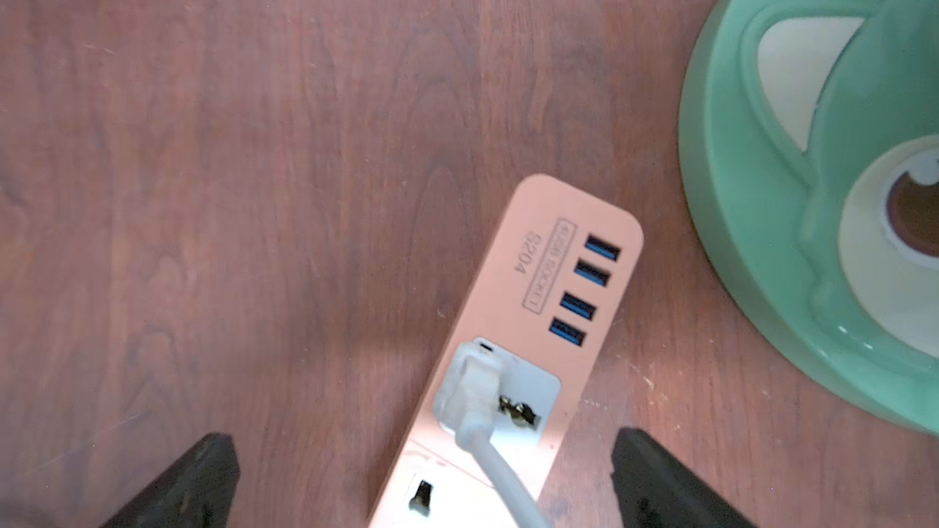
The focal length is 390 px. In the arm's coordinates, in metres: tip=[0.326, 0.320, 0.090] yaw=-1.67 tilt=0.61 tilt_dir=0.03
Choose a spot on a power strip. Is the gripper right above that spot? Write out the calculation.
Power strip: at (547, 276)
Going straight down, the gripper lands at: (440, 416)
Offset right in the image ≈ 0.037 m
Offset up in the image ≈ 0.042 m
Image right, in the arm's axes = (cos(yaw), sin(yaw)) = (cos(-1.67), sin(-1.67)) = (-0.099, -0.995)
Image up, in the arm's axes = (-sin(yaw), cos(yaw)) = (0.995, -0.099)
Move = offset right × image right + offset up × image up = 0.037 × (-0.099, -0.995) + 0.042 × (0.995, -0.099) = (0.038, -0.041) m
Goal = tip + move = (0.326, 0.320) + (0.038, -0.041) = (0.364, 0.279) m
Distance to move = √(0.038² + (-0.041)²) = 0.056 m
Lined up (within 0.02 m)? 0.056 ≥ 0.02, so no
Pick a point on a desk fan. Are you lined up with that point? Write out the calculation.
Desk fan: at (857, 190)
Going straight down, the gripper lands at: (440, 416)
Offset right in the image ≈ 0.150 m
Offset up in the image ≈ 0.071 m
Image right, in the arm's axes = (cos(yaw), sin(yaw)) = (cos(-1.67), sin(-1.67)) = (-0.099, -0.995)
Image up, in the arm's axes = (-sin(yaw), cos(yaw)) = (0.995, -0.099)
Move = offset right × image right + offset up × image up = 0.150 × (-0.099, -0.995) + 0.071 × (0.995, -0.099) = (0.056, -0.156) m
Goal = tip + move = (0.326, 0.320) + (0.056, -0.156) = (0.382, 0.164) m
Distance to move = √(0.056² + (-0.156)²) = 0.166 m
Lined up (within 0.02 m)? 0.166 ≥ 0.02, so no
